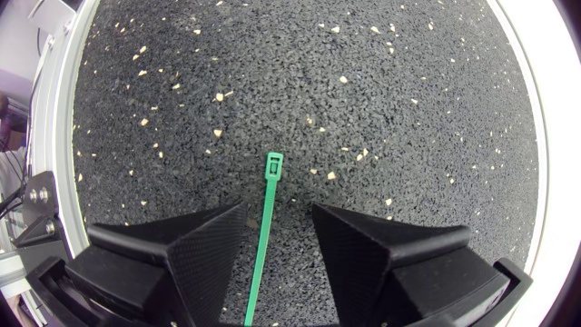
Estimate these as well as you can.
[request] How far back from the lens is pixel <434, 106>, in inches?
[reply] 4.7 in
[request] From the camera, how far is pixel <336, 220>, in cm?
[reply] 8.8 cm
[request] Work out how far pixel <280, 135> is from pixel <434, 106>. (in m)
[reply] 0.116 m
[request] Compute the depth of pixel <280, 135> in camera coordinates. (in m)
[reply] 0.117 m
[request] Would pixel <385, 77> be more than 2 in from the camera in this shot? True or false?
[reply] true
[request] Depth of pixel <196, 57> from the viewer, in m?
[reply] 0.119 m
